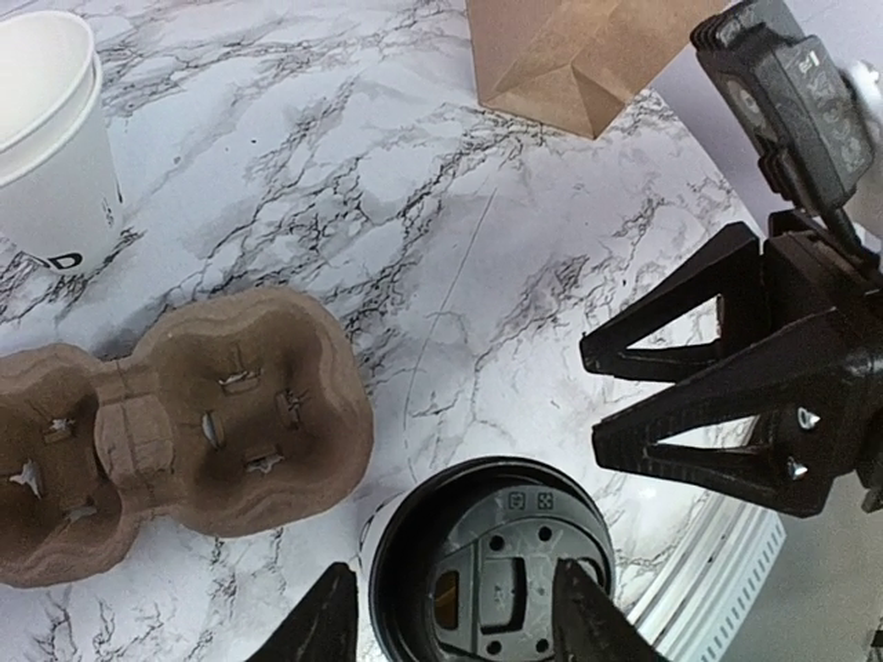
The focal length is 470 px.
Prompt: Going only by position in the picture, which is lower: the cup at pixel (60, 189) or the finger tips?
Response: The finger tips.

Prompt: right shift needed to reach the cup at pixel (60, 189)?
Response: No.

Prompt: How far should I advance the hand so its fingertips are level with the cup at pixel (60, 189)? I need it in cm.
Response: 9.2

